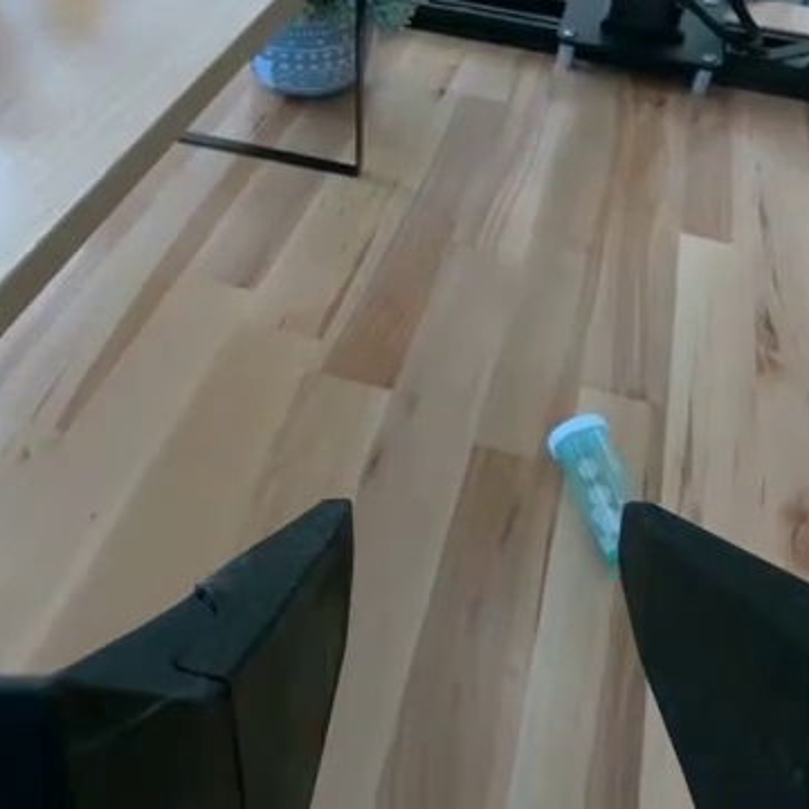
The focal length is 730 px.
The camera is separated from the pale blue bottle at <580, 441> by 319 mm.
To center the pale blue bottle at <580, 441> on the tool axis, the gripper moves 53 mm to the right and 66 mm down.
